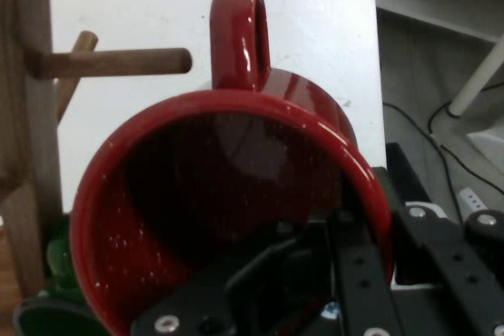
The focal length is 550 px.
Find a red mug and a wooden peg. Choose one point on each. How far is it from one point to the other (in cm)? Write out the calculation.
Red mug: pixel (231, 191), depth ≈ 22.5 cm
Wooden peg: pixel (122, 62), depth ≈ 19.4 cm
Difference in the image plane ≈ 6.0 cm
Depth difference = 22.5 − 19.4 = 3.1 cm
Distance = √(difference in the image plane² + depth difference²) = √(6.0² + 3.1²) = 6.8 cm
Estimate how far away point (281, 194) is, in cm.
22.3
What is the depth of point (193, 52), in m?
0.598
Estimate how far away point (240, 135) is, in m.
0.214
